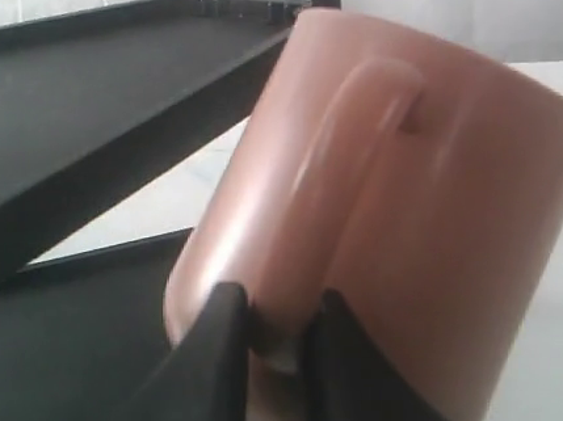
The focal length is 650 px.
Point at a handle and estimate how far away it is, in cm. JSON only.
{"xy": [374, 105], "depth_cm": 11.0}
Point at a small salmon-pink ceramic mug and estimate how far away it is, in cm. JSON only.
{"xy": [403, 173], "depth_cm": 11.4}
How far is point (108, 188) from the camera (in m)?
0.215
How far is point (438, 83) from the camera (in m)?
0.115
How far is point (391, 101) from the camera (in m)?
0.110
